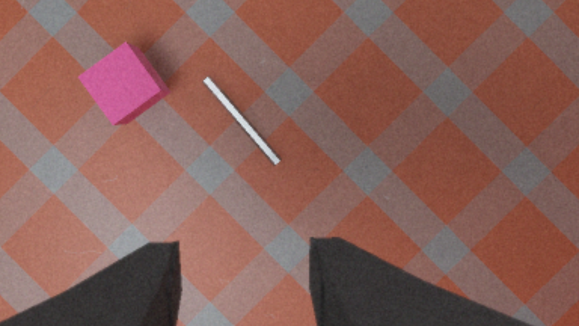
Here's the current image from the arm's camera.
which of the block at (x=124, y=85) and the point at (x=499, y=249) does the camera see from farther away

the point at (x=499, y=249)

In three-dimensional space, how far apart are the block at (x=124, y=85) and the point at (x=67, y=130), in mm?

~48 mm

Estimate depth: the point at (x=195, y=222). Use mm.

~280 mm

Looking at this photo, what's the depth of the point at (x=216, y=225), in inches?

~11.1 in

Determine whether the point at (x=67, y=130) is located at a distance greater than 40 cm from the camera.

no

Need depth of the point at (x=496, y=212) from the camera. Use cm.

~28.5 cm

